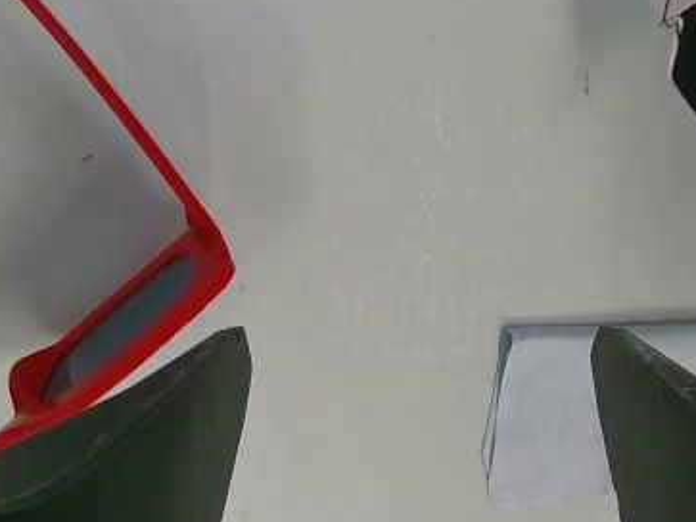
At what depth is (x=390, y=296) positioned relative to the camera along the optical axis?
0.240 meters

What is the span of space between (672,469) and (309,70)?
0.150 m

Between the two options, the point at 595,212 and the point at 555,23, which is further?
the point at 595,212

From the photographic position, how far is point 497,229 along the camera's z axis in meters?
0.242

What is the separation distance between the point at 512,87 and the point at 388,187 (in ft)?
0.165

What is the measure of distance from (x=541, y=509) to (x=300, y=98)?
0.590 feet

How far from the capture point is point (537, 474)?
10.91 inches

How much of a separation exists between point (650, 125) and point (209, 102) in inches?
5.74

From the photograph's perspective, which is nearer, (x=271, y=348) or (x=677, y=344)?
(x=271, y=348)

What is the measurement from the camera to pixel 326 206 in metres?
0.225

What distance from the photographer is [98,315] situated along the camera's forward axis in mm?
214

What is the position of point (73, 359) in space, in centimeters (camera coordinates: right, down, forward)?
(-7.2, 2.6, 20.6)

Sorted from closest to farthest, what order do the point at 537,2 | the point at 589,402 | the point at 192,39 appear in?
the point at 192,39, the point at 537,2, the point at 589,402

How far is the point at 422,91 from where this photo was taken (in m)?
0.222

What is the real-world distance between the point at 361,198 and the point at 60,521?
0.521 ft

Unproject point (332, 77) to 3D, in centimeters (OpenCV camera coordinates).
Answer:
(-0.4, -5.2, 21.4)

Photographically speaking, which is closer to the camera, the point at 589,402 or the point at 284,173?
the point at 284,173

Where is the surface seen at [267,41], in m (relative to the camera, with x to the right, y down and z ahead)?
(-0.022, -0.060, 0.207)

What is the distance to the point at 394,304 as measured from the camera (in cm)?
24.1

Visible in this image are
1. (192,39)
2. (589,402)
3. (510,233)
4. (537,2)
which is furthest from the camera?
(589,402)

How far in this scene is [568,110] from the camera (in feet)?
0.774

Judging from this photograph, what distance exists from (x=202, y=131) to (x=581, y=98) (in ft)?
0.393

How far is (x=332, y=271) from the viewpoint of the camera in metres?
0.232
